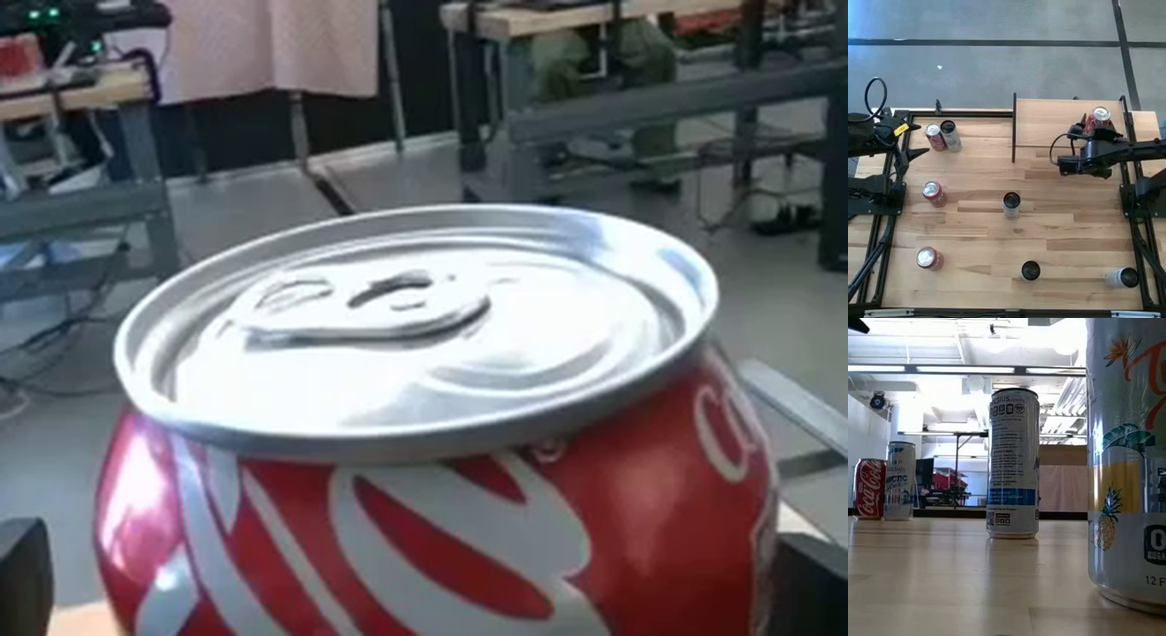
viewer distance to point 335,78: 4.6 metres
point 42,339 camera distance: 3.1 metres
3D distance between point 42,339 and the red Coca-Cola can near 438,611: 3.3 metres
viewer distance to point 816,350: 2.6 metres
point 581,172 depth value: 3.6 metres
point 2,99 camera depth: 2.6 metres
